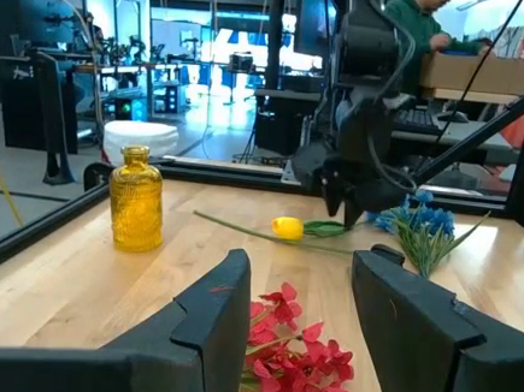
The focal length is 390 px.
Operator: How far forward, along the gripper's axis, is the red sprig at x=295, y=359 from the tips of the jaws?
Robot: I'd say 13.4 centimetres.
Operator: Homework: in the wrist camera image, how far above or below the gripper axis is the red sprig at x=295, y=359?
Robot: 14.8 centimetres down in the wrist view.
